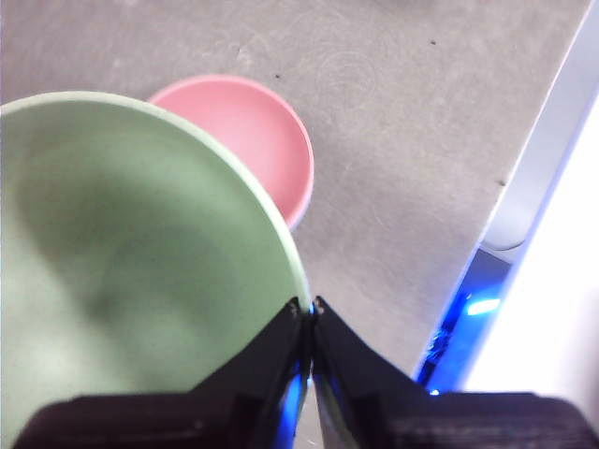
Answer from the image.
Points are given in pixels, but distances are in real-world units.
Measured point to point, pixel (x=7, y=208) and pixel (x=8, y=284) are 31 mm apart.
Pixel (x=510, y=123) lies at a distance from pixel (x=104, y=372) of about 420 mm.
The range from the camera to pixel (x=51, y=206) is 162 mm.
